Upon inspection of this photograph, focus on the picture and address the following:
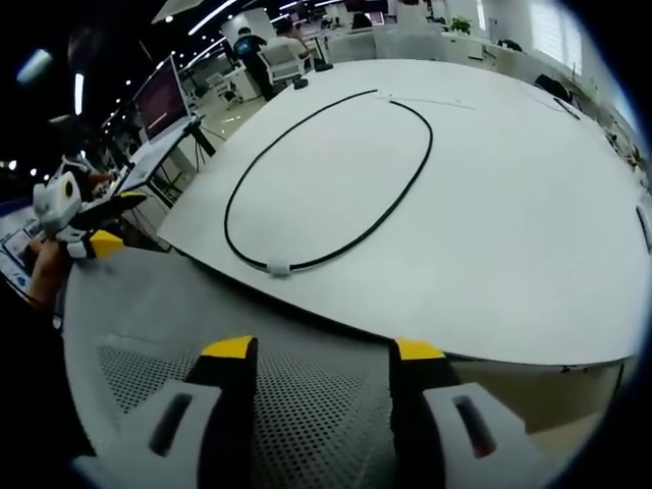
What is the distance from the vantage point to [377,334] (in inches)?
8.52

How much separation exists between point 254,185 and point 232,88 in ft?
14.16

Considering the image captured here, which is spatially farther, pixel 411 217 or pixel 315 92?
pixel 315 92

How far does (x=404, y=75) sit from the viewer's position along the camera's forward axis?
0.56 m

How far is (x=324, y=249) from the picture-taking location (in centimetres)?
29.0

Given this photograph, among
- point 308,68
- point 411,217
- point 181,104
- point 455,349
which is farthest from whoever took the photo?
point 308,68

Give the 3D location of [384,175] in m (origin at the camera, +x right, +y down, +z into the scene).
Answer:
(0.094, -0.116, 0.327)

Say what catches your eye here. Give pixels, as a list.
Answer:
- grey mesh chair (316, 406)
- small pale cable gland (277, 269)

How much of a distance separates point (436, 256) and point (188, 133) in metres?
0.68

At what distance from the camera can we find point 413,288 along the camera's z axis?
0.23m

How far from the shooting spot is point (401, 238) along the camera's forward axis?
264mm

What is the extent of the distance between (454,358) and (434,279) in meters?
0.10

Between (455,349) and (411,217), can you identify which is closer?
(455,349)

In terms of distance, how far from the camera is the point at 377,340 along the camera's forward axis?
223mm

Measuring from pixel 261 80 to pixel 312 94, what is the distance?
9.934 feet

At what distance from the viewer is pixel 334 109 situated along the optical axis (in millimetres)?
505

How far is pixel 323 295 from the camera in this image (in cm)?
25.7

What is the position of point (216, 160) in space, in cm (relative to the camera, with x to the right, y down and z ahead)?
(-33.5, -26.5, 55.7)
